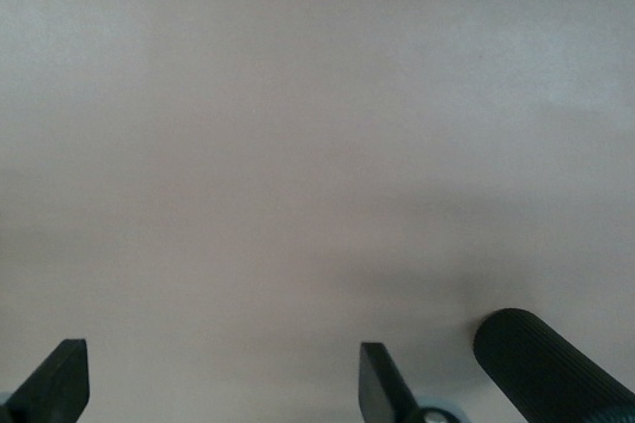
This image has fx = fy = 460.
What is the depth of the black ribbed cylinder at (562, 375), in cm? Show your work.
Real span ≈ 8.9 cm
Opposite edges: (528, 418), (581, 352)
Apparent span = √((581 − 528)² + (418 − 352)²) = 85 px
Distance = focal length × real span ÷ apparent span = 460 × 8.9 ÷ 85 = 48.2 cm
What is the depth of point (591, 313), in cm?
58.6
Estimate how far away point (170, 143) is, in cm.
53.2
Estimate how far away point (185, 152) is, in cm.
53.5
